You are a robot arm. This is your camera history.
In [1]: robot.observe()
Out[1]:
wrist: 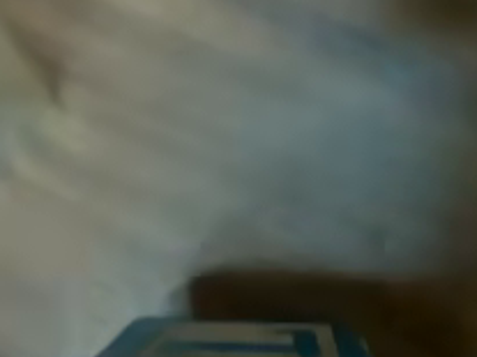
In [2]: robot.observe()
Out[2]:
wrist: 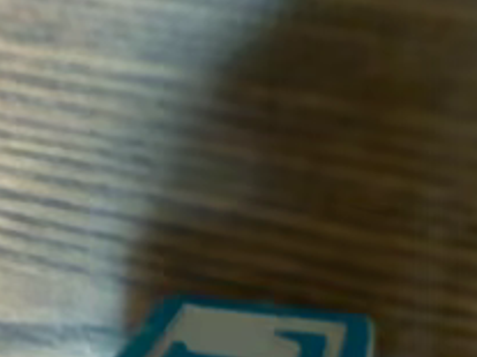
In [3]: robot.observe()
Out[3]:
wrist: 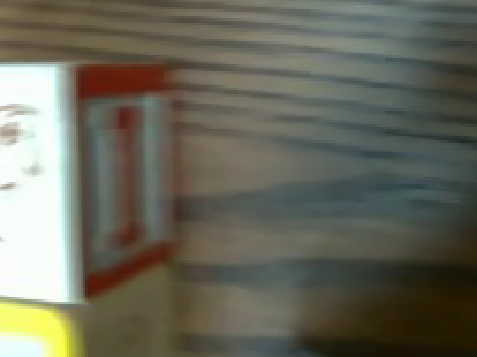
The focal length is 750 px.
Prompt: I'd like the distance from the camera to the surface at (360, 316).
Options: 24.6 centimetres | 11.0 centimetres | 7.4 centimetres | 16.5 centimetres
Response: 11.0 centimetres

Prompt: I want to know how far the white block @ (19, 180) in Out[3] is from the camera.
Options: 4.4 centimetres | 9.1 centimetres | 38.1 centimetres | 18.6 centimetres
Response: 9.1 centimetres

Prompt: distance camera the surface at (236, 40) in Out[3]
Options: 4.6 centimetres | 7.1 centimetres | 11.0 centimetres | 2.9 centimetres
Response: 11.0 centimetres

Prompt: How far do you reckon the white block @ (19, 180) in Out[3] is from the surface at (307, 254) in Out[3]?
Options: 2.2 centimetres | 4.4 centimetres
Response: 4.4 centimetres

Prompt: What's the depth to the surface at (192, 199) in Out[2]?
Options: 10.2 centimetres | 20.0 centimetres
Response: 10.2 centimetres

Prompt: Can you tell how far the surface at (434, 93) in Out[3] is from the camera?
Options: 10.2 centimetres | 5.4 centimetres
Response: 10.2 centimetres

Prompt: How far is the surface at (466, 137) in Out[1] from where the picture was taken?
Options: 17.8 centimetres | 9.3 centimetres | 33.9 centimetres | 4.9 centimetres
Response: 9.3 centimetres

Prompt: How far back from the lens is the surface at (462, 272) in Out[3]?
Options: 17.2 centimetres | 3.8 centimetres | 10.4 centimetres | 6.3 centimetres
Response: 10.4 centimetres

